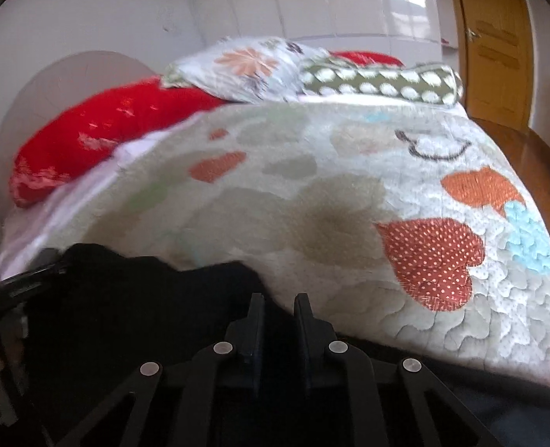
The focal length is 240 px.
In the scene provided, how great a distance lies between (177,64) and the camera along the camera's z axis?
58.5cm

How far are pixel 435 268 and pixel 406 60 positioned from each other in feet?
6.62

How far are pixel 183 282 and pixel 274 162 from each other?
20.8 cm

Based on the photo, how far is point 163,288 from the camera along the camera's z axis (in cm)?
15.4

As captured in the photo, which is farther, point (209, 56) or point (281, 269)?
point (209, 56)

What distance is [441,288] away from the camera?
0.13 metres

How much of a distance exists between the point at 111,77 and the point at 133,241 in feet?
5.72

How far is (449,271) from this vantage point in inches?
5.35

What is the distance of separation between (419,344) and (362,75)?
0.57 m

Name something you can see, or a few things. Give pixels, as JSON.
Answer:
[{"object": "wooden door", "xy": [495, 42]}]

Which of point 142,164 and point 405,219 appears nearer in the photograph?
point 405,219

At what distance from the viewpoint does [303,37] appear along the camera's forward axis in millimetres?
1571

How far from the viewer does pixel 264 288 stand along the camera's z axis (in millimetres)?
153

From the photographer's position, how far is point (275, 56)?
628 mm

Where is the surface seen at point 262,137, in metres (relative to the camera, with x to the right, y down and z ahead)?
(-0.020, -0.145, 0.387)

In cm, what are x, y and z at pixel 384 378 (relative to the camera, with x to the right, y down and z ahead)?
(3.6, 4.9, 6.0)

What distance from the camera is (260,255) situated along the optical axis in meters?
0.19

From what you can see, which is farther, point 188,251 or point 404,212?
point 188,251
